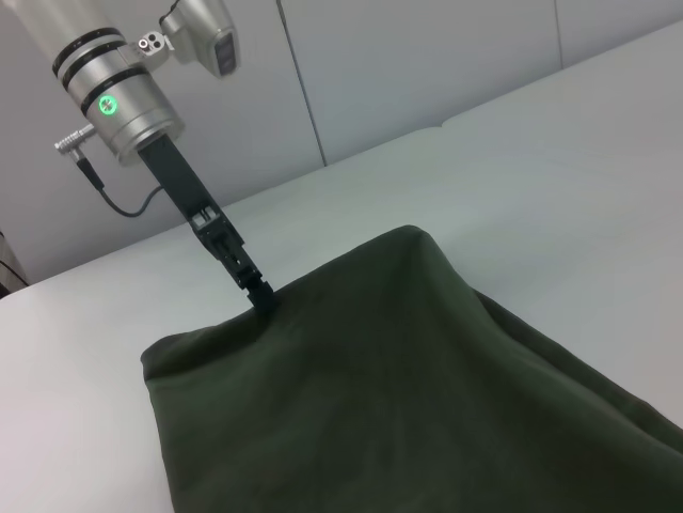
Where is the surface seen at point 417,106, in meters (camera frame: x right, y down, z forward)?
(0.098, -0.214, 0.908)

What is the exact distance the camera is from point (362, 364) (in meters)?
0.446

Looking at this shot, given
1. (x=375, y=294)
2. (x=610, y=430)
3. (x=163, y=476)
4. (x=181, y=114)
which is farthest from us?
(x=181, y=114)

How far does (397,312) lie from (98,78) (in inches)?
10.07

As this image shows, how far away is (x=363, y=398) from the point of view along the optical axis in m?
0.416

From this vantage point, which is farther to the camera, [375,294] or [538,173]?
[538,173]

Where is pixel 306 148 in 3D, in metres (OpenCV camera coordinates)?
(-0.055, -0.150, 0.870)

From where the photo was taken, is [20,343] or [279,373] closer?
[279,373]

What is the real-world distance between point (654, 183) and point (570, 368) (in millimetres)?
266

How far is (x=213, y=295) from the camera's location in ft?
2.041

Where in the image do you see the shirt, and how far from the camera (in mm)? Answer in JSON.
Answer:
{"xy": [404, 394], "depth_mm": 409}

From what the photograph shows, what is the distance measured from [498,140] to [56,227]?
21.60 inches

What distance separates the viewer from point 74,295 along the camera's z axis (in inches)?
27.96

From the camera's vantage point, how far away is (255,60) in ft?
2.659

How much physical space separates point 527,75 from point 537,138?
24.7 centimetres

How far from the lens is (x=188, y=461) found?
412 mm

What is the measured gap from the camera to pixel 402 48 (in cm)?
87.2

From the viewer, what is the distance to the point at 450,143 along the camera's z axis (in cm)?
81.3

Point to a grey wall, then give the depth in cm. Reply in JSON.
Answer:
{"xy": [427, 63], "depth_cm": 89.1}
